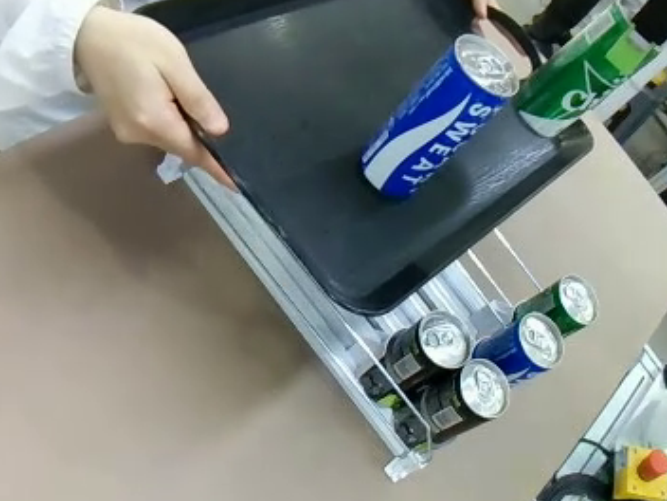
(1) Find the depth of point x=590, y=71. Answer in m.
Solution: 0.489 m
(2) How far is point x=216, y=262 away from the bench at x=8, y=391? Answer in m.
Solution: 0.229 m
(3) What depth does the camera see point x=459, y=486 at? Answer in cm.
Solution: 64.2 cm
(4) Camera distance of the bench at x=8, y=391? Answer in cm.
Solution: 50.5 cm
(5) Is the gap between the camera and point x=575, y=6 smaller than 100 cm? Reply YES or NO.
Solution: NO
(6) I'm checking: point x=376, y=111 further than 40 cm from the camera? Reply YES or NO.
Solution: YES
